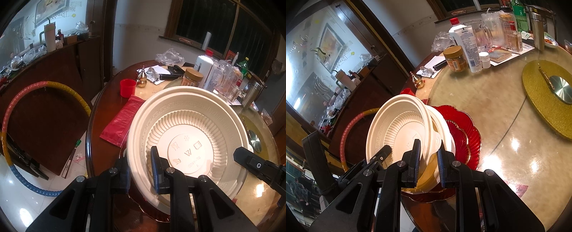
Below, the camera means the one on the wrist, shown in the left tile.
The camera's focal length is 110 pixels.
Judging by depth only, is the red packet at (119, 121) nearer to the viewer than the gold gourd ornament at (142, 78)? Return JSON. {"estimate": true}
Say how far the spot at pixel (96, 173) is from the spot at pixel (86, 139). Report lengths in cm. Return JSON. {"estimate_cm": 9.0}
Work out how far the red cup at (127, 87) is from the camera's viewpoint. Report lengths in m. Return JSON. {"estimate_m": 0.325}
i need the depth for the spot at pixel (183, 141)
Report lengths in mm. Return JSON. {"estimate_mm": 136}
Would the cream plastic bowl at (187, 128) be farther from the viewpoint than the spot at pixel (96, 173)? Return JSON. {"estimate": false}
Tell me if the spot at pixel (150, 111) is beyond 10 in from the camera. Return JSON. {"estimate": false}
